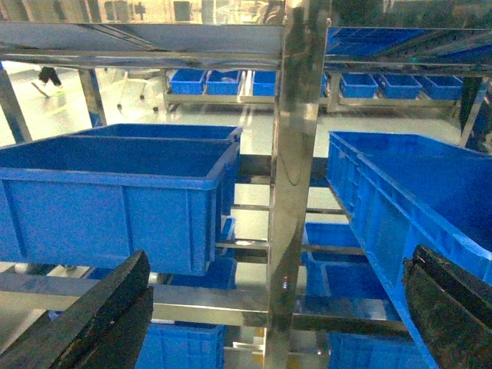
Distance between end-effector fingertips and the dark-blue crate located at [116, 193]? Answer in a sentence.
Measured from the fingertips, the dark-blue crate located at [116, 193] is 16.8 in away.
